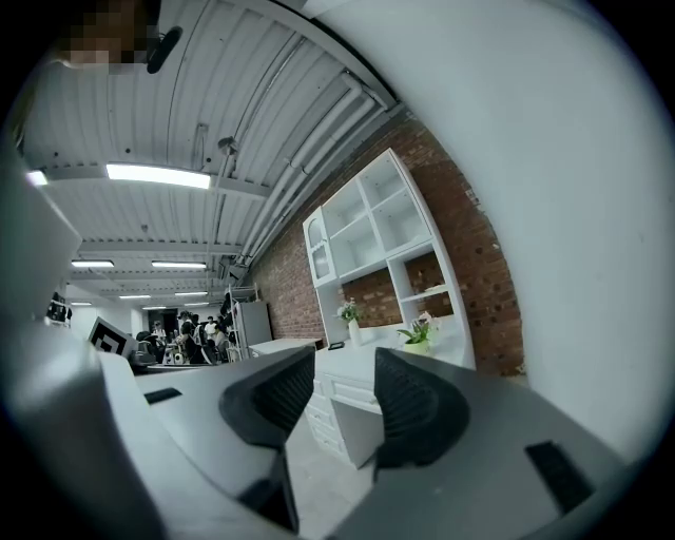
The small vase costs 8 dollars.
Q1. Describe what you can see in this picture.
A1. Past the black fingers of your gripper, a white desk with a tall shelf unit and two plants stands by a brick wall, in a large room with a white corrugated ceiling and a cluttered area in the distance.

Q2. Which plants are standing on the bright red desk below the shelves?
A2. The desk below the shelves is white, not red, and it holds two potted or vased plants with green leaves.

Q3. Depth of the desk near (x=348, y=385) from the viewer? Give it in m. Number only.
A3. 0.60

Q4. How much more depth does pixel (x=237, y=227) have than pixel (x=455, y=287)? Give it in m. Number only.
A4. 2.00

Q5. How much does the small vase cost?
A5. The small vase costs 8 dollars.

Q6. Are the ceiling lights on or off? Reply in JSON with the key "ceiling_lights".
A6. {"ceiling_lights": "on"}

